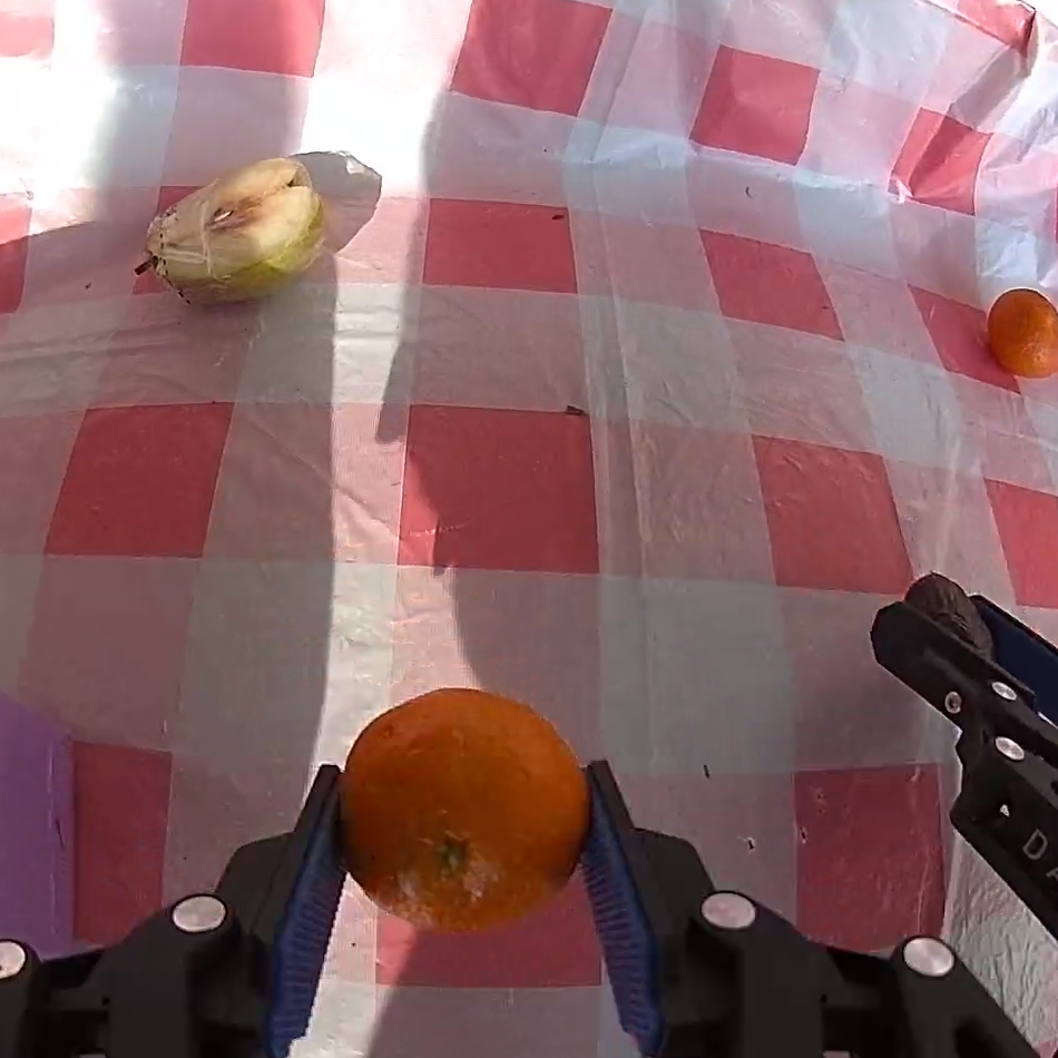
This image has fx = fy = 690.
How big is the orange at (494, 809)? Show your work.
Actual size ≈ 3.9 cm
Edges: (341, 809), (588, 809)
Apparent size = 588 - 341 = 247 px
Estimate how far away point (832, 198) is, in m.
0.256
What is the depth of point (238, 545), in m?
0.190
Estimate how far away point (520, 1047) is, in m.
0.149
